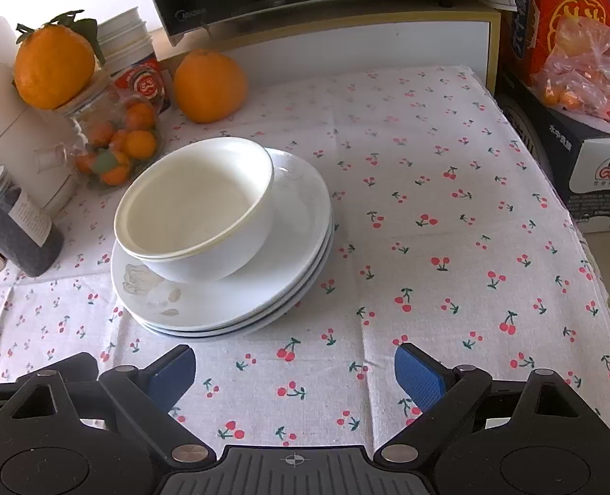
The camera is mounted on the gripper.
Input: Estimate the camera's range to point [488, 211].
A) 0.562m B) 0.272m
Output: B) 0.272m
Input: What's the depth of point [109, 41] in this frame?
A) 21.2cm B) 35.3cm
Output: B) 35.3cm
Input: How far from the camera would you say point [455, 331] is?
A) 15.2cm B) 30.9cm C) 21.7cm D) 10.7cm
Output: C) 21.7cm
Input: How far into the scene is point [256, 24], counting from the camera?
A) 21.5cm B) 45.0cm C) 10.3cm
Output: B) 45.0cm
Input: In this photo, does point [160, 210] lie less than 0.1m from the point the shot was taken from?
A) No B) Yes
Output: A) No
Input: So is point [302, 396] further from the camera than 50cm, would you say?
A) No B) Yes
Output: A) No
